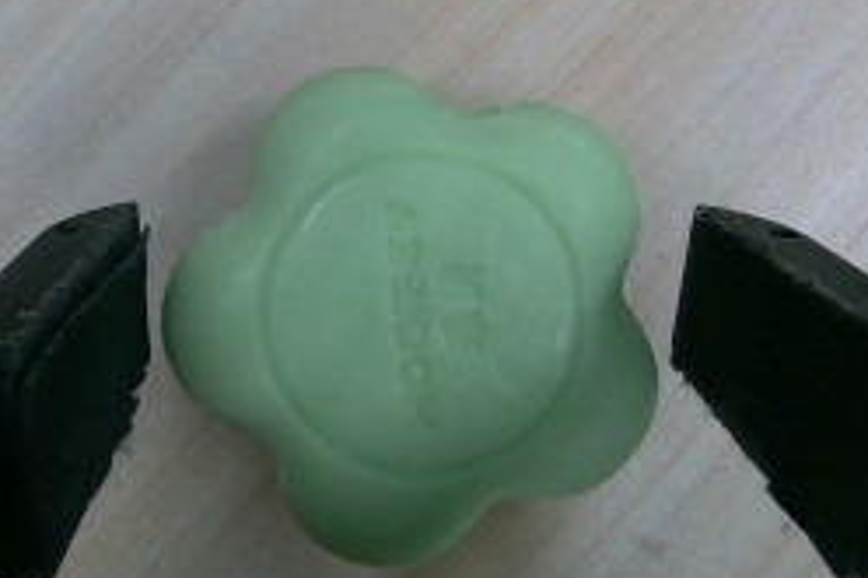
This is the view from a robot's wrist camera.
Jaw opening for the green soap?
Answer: approximately 5.7 centimeters
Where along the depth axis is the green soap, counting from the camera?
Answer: approximately 8.9 centimeters
